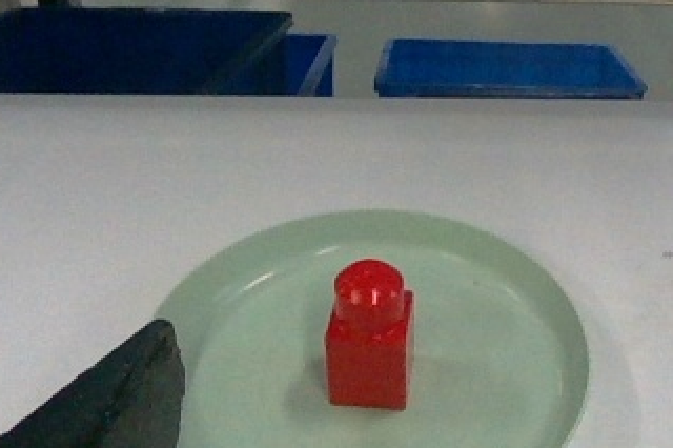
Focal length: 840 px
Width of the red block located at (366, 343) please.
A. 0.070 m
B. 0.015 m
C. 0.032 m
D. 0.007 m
C
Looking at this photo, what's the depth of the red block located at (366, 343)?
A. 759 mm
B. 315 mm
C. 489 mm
B
